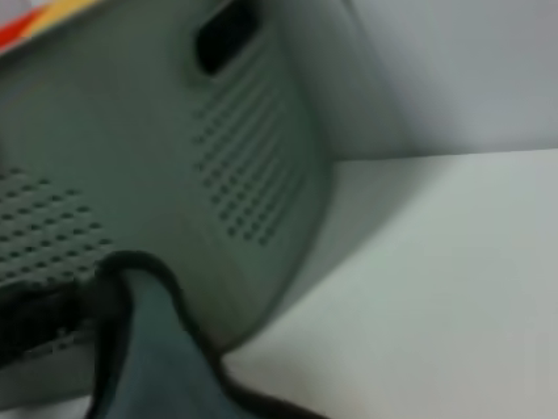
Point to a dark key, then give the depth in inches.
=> The camera can't see the dark key from here.
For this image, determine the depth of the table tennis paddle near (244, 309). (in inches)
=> I can't tell, because I don't see any table tennis paddle.
What's the 3D distance pixel (540, 306) to pixel (482, 363) (inches)?
=> Just about 1.7 inches.
For this image, determine the depth of the box near (125, 146). (in inches)
=> Roughly 16.0 inches.
